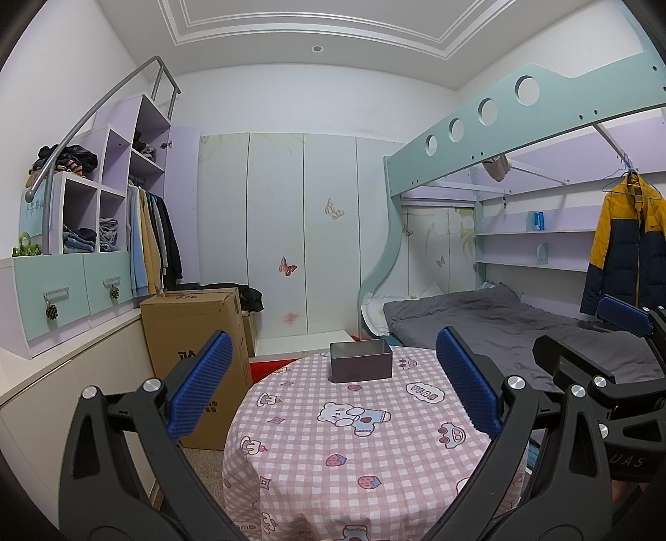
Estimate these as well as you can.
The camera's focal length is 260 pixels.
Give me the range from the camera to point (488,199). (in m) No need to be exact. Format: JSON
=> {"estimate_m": 1.9}
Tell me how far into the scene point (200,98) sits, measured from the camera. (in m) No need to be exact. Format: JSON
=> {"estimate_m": 1.5}
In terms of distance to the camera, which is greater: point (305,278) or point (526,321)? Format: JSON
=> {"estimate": "point (305,278)"}
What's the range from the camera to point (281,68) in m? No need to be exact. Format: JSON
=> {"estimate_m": 1.7}
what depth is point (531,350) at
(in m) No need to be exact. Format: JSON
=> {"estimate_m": 0.8}
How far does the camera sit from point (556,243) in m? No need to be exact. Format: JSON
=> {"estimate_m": 1.2}
